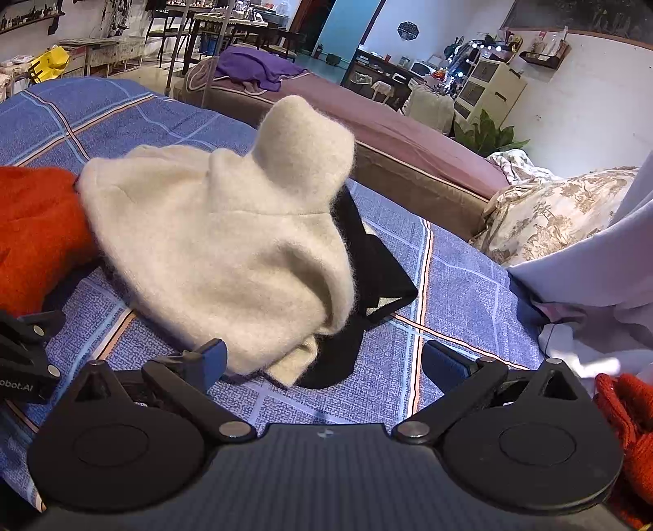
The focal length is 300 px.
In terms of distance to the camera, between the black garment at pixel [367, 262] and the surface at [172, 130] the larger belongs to the surface at [172, 130].
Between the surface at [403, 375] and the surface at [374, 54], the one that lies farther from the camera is the surface at [374, 54].
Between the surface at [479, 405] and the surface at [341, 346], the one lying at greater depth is the surface at [341, 346].
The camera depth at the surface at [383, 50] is 383.9 cm.
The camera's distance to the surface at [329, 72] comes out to 402.7 cm.
